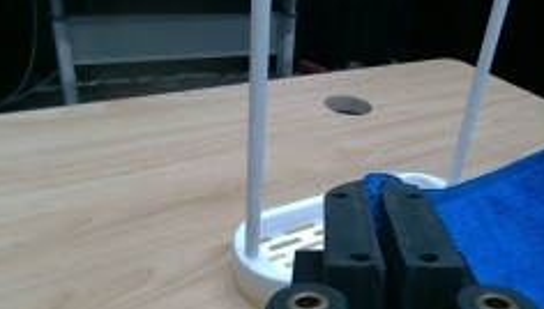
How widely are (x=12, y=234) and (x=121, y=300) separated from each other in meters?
0.091

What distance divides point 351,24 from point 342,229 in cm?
247.2

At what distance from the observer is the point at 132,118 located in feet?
1.503

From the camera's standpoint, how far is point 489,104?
0.558 metres

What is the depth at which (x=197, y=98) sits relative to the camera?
50.9 centimetres

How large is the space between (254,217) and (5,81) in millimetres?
1845

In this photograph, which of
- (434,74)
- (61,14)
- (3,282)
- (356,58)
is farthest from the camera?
(356,58)

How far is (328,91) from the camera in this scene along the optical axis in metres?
0.553

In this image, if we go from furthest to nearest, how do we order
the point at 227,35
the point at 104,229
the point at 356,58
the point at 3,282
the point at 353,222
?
the point at 356,58 > the point at 227,35 > the point at 104,229 > the point at 3,282 > the point at 353,222

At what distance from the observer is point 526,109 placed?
554 millimetres

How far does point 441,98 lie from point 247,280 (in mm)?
385

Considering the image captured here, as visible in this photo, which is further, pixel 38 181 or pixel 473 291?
pixel 38 181

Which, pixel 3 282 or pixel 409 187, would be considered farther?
pixel 3 282

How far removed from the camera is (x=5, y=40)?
1790 mm

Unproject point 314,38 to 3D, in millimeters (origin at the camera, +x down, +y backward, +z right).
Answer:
(-544, -2400, 207)

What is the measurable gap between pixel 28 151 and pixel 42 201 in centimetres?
7.2

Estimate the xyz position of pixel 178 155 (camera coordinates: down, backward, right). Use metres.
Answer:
(0.002, -0.408, -0.073)

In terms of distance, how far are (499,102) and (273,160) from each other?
31.2 cm

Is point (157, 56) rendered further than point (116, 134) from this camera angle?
Yes

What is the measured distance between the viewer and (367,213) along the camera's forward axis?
95 millimetres

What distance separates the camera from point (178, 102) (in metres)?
0.495

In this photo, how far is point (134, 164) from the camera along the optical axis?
1.285 ft

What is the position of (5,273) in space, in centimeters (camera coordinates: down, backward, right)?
(6.5, -28.3, -14.4)
